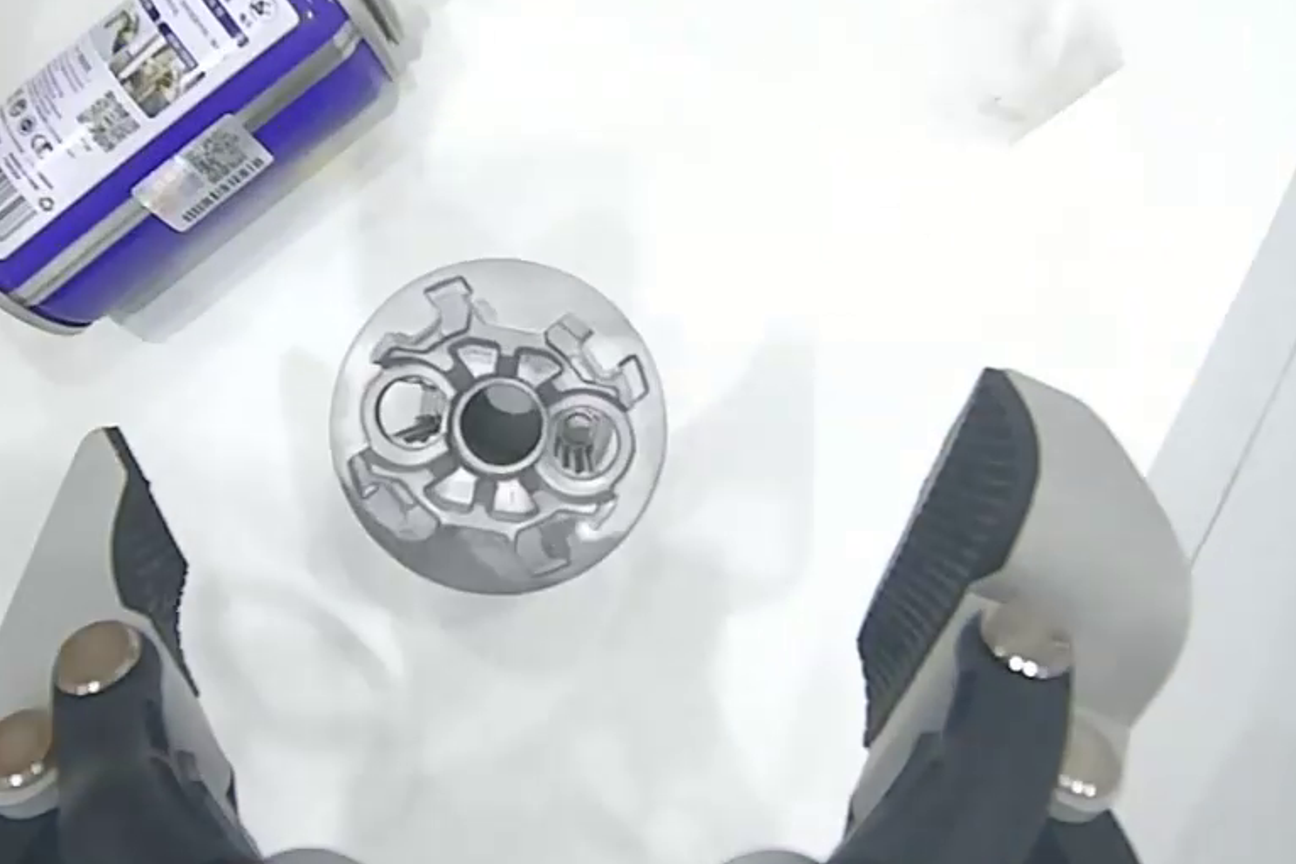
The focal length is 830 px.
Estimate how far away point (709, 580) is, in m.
0.197
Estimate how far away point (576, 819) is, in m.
0.198
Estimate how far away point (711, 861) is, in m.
0.198
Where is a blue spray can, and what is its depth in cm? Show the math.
Location: (259, 46)
Edge pixels: (116, 6), (275, 197)
Span in pixels = √((275 − 116)² + (197 − 6)²) = 249 px
Physical span ≈ 4.8 cm
Distance = focal length × physical span / span in pixels = 830 × 4.8 / 249 = 16.0 cm
